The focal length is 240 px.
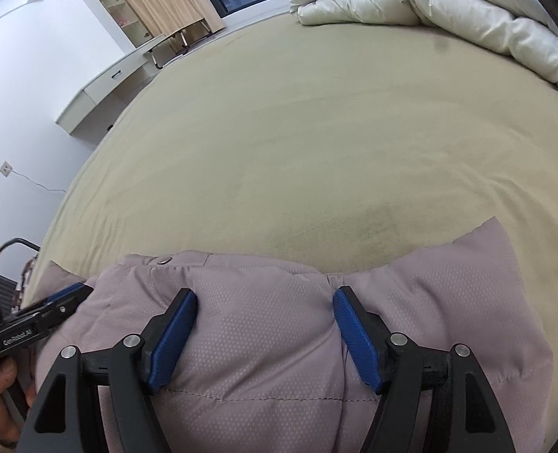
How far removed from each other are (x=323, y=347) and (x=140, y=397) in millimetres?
71

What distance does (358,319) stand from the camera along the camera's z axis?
0.275ft

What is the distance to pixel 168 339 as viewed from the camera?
70 mm

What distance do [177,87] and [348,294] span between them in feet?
1.645

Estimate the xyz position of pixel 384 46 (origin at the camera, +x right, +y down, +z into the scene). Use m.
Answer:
(0.142, -0.232, 0.216)

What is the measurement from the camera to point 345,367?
78mm

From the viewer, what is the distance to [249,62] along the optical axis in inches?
12.41

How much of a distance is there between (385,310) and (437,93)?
0.588 ft

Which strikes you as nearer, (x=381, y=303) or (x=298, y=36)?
(x=381, y=303)

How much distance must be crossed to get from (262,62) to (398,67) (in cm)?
20.5

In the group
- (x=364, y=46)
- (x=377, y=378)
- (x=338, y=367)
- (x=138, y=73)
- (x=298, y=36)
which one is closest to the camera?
(x=377, y=378)

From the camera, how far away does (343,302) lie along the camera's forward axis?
96 mm

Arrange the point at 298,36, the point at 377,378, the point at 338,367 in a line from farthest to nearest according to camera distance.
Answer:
the point at 298,36
the point at 338,367
the point at 377,378

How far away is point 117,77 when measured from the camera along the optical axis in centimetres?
125.1

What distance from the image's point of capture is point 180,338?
7.8cm

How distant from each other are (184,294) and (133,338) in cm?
3.4

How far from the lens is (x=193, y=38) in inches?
72.34

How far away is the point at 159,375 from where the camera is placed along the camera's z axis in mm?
57

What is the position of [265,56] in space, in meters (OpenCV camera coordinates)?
(-0.017, -0.275, 0.308)

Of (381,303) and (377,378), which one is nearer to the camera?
(377,378)

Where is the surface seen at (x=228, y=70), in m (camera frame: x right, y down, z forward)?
(-0.081, -0.262, 0.326)

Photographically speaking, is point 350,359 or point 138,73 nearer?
point 350,359
